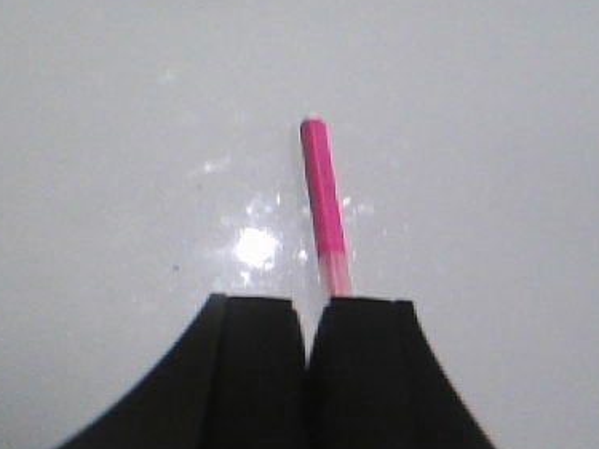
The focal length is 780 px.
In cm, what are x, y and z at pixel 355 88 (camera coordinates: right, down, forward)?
(3.5, -8.4, 48.2)

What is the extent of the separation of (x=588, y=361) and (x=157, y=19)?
33.9cm

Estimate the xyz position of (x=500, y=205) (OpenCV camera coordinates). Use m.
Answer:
(0.111, -0.011, 0.433)

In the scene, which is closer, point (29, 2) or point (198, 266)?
point (198, 266)

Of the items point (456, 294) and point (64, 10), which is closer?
point (456, 294)

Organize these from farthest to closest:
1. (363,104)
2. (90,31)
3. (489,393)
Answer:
(90,31), (363,104), (489,393)

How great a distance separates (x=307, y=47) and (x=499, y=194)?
0.159 meters

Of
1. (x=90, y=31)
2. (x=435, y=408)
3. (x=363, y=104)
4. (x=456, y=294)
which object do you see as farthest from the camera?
(x=90, y=31)

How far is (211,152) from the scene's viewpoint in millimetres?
458

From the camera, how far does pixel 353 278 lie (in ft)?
1.346

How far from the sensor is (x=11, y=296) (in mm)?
411

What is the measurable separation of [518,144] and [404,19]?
121 millimetres

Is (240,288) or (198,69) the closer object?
(240,288)

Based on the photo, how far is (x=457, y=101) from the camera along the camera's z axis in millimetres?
474

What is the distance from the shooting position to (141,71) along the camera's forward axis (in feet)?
1.623

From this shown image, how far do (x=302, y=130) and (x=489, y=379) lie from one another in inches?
6.78

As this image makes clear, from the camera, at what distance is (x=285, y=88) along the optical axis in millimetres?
483

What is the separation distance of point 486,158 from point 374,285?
4.17 inches

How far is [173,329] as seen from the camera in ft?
1.303

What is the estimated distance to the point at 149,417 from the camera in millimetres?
84

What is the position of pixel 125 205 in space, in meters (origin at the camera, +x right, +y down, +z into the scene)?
(-0.097, -0.011, 0.440)

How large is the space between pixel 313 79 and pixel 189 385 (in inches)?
16.19

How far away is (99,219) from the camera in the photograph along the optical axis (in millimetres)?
435
